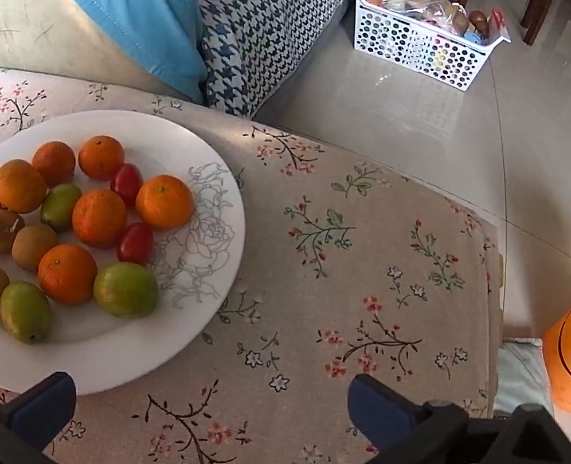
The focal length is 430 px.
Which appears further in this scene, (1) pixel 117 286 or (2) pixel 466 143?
(2) pixel 466 143

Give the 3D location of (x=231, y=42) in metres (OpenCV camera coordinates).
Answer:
(-0.045, -0.184, 0.381)

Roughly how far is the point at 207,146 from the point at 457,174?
28.88 inches

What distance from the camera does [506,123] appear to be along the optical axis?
3.421ft

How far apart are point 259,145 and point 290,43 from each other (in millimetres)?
395

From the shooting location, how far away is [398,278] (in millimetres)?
259

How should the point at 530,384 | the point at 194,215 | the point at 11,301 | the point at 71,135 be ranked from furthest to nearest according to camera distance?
the point at 530,384, the point at 71,135, the point at 194,215, the point at 11,301

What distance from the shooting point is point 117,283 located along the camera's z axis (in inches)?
7.56

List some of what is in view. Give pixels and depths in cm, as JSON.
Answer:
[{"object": "flower-patterned tablecloth", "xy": [332, 259], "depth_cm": 25.9}]

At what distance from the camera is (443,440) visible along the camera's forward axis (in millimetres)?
73

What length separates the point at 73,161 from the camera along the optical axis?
0.244 metres

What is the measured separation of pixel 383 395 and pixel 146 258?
0.157 m

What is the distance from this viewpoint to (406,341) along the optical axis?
0.234m

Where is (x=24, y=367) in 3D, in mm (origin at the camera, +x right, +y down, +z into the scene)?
(-129, 67, 177)

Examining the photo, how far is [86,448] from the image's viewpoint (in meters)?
0.170

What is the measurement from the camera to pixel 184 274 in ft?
0.733

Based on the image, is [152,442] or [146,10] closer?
[152,442]

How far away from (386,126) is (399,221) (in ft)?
2.346
